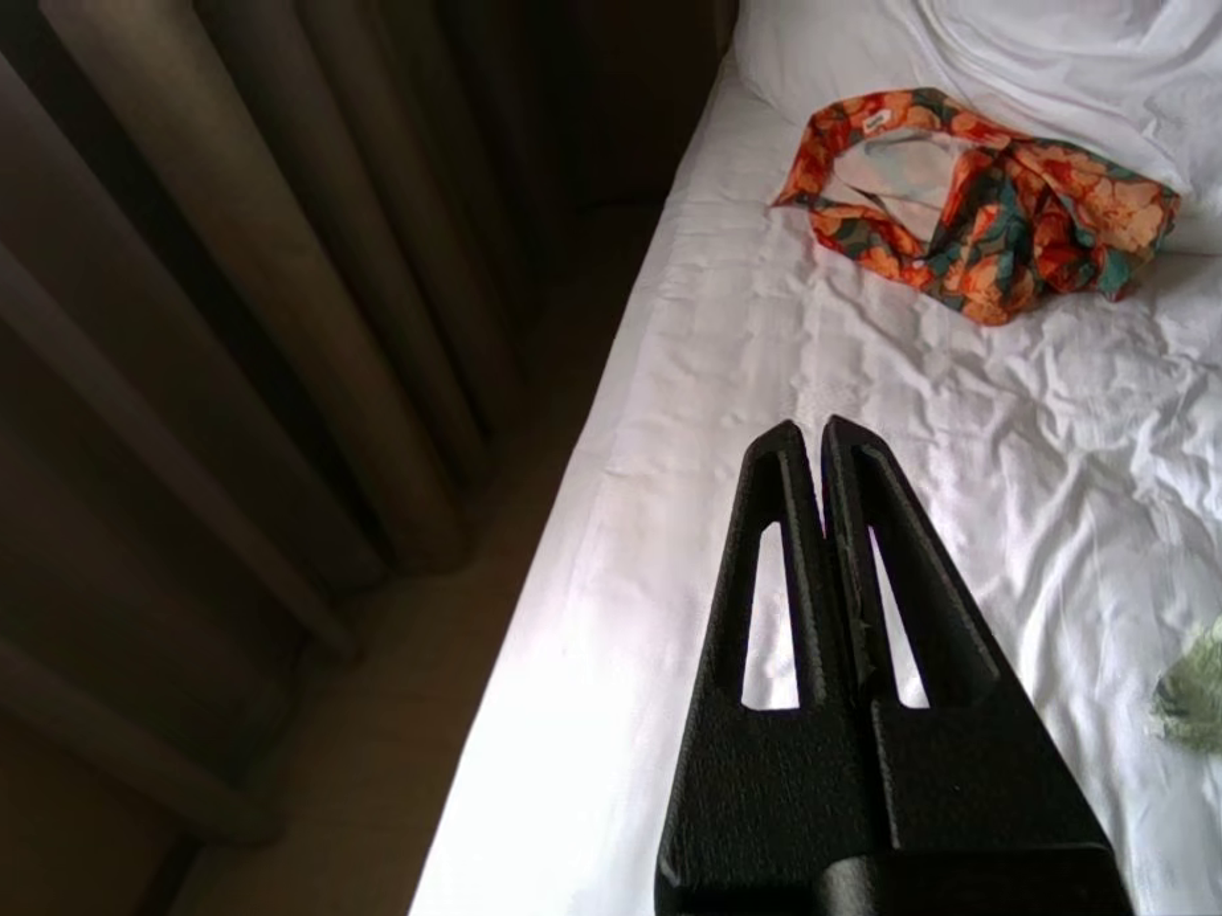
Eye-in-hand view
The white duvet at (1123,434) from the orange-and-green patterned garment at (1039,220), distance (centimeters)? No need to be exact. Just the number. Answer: 25
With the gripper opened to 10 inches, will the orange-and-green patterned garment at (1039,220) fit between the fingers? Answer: yes
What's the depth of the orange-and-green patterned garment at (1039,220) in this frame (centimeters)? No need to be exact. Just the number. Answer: 88
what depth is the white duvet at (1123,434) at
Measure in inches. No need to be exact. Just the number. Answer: 31
